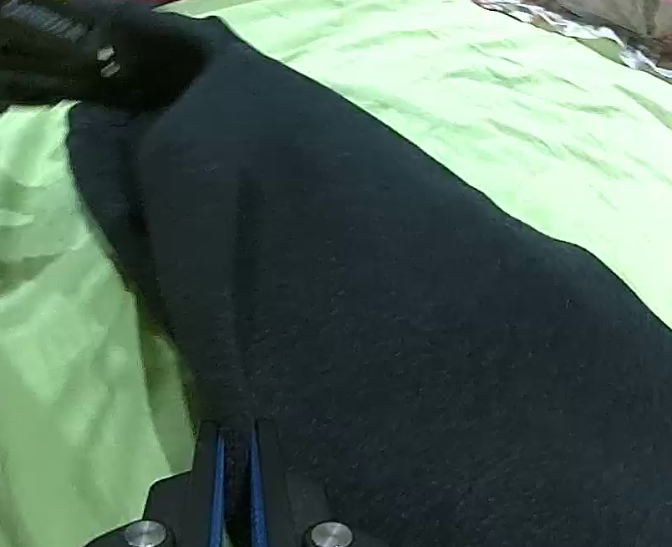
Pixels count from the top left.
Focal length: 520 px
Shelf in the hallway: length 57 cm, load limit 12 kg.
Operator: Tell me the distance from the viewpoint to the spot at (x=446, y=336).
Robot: approx. 14.8 cm
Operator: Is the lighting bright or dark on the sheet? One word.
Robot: Bright
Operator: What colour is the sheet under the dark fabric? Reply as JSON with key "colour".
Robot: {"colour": "light green"}
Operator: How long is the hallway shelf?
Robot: 57 cm
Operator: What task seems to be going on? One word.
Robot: Folding
